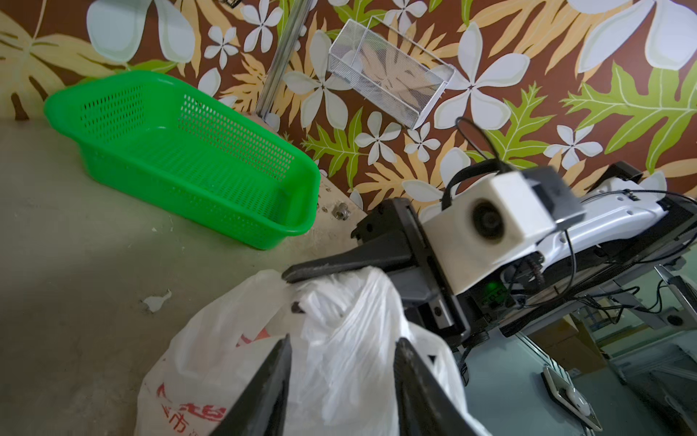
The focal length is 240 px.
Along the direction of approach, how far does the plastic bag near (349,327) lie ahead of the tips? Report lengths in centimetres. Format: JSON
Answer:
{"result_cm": 1.8}
